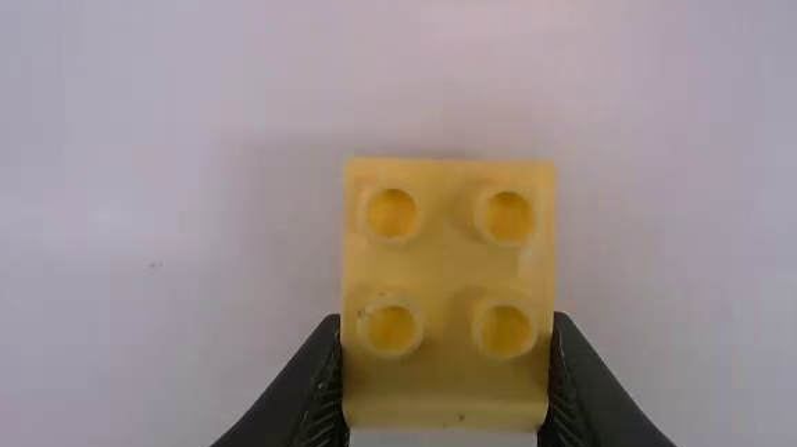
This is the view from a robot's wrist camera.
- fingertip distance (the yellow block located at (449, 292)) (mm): 19
